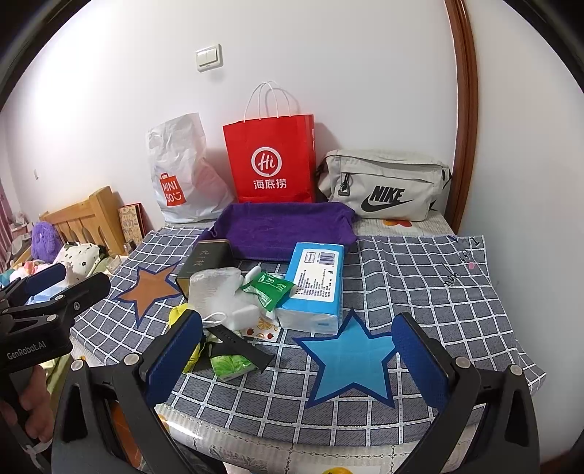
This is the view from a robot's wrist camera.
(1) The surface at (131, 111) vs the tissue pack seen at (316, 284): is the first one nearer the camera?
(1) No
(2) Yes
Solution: 1
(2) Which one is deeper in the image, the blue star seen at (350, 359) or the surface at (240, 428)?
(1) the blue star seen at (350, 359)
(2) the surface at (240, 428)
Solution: 1
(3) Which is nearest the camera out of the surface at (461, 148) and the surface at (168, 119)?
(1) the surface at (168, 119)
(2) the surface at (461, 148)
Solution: 2
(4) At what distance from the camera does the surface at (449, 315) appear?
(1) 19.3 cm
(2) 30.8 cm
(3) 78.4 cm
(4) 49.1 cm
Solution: 2
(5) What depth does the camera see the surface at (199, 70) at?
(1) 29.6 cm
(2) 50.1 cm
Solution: 2
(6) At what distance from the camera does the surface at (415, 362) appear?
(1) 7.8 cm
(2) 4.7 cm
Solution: 1
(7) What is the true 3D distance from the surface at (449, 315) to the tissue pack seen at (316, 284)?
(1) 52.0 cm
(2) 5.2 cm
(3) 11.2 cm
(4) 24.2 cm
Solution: 4
